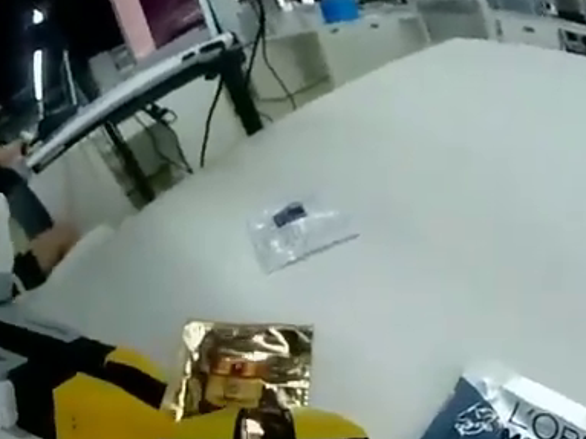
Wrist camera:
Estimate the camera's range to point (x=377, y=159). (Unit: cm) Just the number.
26.3
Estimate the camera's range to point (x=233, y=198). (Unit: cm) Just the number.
28.2
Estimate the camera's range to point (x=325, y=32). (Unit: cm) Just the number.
243.6
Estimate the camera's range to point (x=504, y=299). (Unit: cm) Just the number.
12.6
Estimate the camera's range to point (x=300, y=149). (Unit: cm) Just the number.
32.6
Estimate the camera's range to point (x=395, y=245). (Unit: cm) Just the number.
17.6
